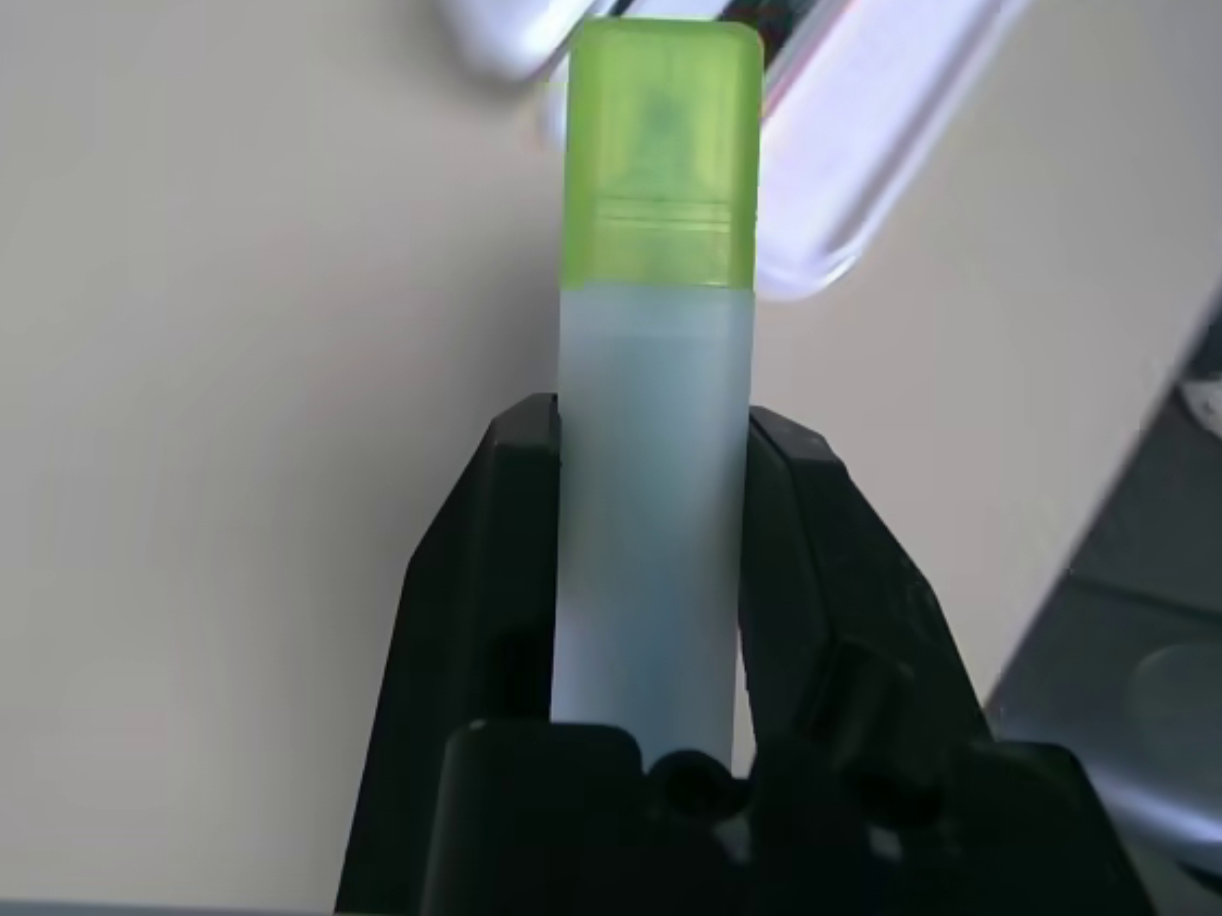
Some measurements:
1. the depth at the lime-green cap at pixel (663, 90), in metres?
approximately 0.107 m
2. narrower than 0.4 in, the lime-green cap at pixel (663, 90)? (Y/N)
N
